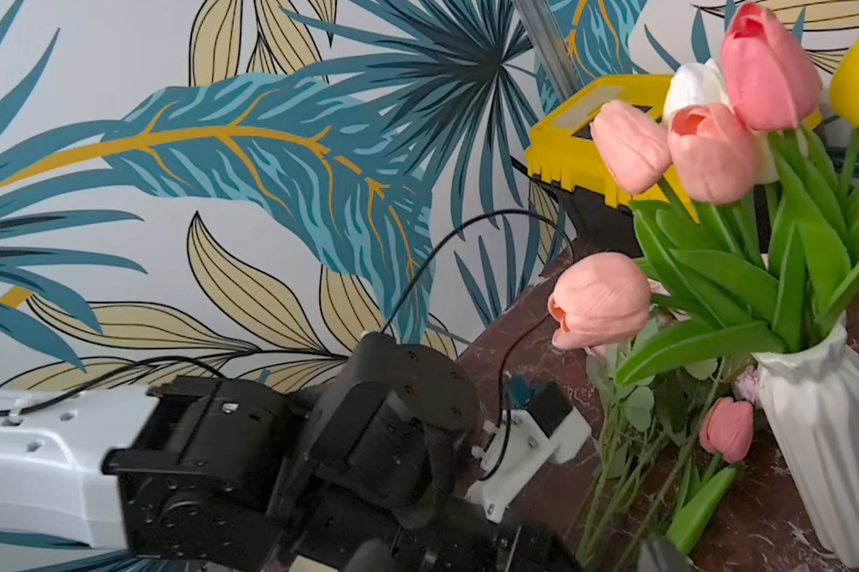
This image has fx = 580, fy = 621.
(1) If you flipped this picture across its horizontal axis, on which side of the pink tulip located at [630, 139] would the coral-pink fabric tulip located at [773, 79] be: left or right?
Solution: right
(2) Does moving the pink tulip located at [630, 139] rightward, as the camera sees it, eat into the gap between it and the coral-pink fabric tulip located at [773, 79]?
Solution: yes
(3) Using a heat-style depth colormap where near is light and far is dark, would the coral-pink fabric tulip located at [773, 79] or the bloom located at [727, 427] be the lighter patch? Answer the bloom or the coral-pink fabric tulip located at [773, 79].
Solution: the coral-pink fabric tulip
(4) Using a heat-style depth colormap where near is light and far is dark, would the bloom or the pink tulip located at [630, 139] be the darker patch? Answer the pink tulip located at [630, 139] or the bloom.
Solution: the bloom
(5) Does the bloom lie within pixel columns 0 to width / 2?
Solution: no
